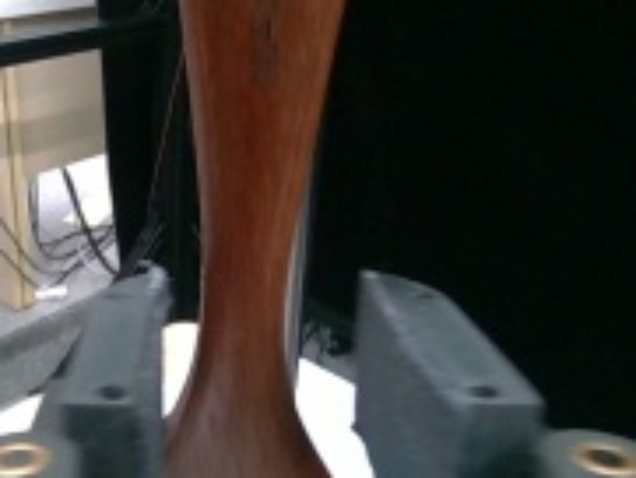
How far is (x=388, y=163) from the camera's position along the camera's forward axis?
1005 mm

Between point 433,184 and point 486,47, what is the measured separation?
0.174 meters

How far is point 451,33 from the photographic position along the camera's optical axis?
2.945 ft

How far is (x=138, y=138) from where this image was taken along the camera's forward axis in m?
1.377

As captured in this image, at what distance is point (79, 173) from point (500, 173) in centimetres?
111.5

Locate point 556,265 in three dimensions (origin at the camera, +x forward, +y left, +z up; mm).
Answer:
(919, -263, -32)

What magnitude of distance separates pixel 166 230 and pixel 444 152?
63.1 cm

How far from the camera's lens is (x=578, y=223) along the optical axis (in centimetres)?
88.8

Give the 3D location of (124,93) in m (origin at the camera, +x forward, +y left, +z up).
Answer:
(1.304, 0.335, 0.253)

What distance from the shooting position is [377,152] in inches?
39.74

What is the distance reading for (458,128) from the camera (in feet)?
3.058

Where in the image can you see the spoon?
(265,191)

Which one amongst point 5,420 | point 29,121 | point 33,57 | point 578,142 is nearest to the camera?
point 5,420

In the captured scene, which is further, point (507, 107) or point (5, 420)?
point (507, 107)

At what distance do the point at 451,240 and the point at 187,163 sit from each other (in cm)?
54.1

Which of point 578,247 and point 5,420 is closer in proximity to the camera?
point 5,420

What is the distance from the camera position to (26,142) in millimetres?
1529

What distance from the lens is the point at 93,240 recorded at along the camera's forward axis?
184.3 cm
